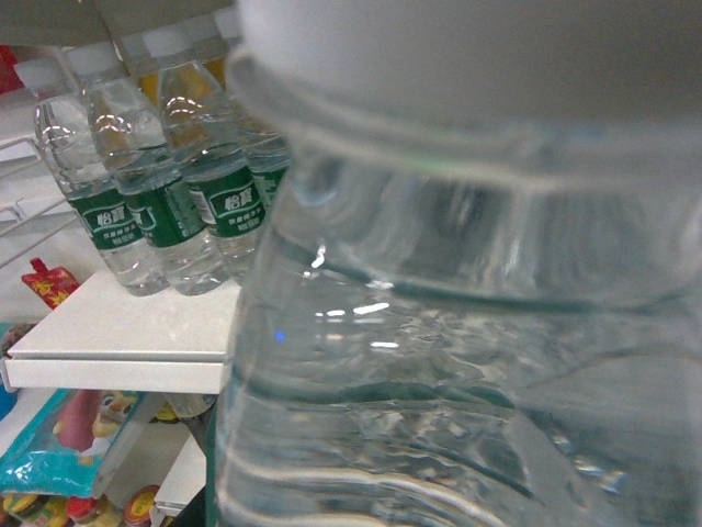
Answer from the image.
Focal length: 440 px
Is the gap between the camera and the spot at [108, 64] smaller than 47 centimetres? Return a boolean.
True
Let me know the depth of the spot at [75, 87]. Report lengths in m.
Around 0.364 metres
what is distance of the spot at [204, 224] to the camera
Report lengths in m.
Around 0.407 metres
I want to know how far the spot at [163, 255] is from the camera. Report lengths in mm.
Around 405 millimetres
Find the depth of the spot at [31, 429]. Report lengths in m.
Around 0.649 metres
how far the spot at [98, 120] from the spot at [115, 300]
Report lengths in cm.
Around 19.6 centimetres
